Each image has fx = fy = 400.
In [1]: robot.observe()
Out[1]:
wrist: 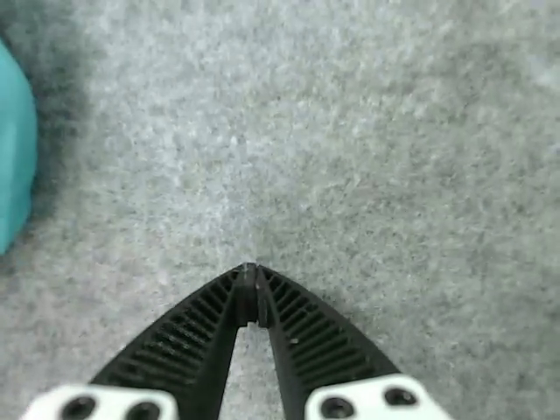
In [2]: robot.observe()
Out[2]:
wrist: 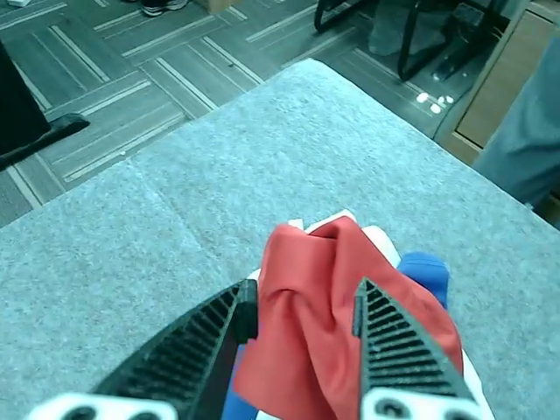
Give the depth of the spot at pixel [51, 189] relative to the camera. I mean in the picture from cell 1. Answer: 5.1 in
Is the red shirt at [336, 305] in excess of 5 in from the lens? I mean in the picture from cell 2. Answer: yes
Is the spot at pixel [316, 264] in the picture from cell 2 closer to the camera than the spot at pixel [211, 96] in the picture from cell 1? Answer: no
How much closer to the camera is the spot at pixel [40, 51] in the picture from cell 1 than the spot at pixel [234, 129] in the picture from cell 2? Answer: 12.8 in
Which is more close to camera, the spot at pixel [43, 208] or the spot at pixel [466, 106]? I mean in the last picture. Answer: the spot at pixel [43, 208]
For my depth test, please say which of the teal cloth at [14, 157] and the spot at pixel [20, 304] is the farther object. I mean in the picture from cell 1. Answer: the spot at pixel [20, 304]
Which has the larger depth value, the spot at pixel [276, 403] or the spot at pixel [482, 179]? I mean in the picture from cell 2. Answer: the spot at pixel [482, 179]
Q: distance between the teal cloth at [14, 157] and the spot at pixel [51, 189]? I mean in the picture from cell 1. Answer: 0.8 in
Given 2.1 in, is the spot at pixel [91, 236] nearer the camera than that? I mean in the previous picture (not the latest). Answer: no
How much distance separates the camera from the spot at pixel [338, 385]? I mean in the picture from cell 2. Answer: 8.9 in
